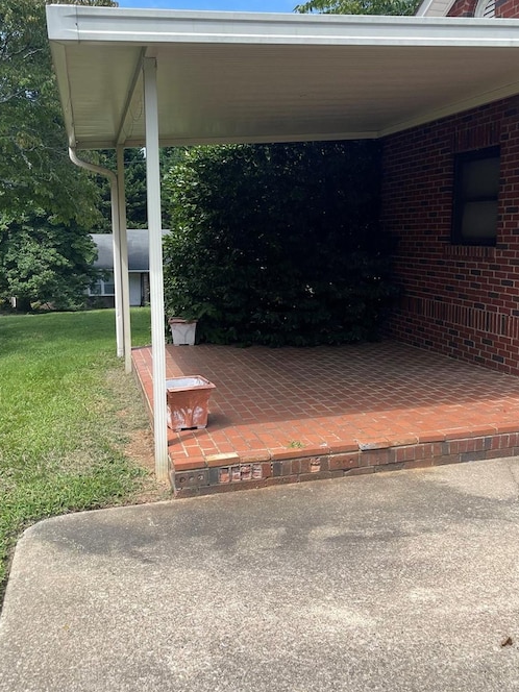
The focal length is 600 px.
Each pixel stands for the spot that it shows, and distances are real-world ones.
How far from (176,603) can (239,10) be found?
2.98m

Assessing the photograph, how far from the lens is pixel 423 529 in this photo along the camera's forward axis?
3.29m

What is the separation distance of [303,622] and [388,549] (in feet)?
2.47

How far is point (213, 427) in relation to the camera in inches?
175

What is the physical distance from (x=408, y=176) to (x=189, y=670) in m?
6.63

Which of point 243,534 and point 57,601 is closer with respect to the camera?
point 57,601

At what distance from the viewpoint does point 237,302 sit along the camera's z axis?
794 centimetres

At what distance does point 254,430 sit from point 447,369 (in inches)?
107

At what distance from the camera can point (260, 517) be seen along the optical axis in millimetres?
3472

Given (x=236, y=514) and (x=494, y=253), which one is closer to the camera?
(x=236, y=514)

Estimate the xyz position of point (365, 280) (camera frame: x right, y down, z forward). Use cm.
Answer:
(142, -88, 800)

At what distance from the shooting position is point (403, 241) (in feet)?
25.4

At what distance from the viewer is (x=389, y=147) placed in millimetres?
7963

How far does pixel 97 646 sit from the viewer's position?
240cm

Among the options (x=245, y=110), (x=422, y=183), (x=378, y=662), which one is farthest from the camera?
(x=422, y=183)

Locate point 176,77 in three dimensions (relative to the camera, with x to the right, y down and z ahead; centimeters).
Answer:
(-60, -194, 429)

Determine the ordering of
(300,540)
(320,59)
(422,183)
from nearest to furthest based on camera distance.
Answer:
(300,540)
(320,59)
(422,183)

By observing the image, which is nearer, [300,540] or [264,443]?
[300,540]

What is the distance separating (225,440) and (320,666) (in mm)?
2036

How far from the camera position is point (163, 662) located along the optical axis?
2.31m

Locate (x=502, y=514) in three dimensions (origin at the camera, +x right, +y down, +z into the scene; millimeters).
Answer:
(1398, 964, 3441)

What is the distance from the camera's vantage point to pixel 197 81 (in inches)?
175

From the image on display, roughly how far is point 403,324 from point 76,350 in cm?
471
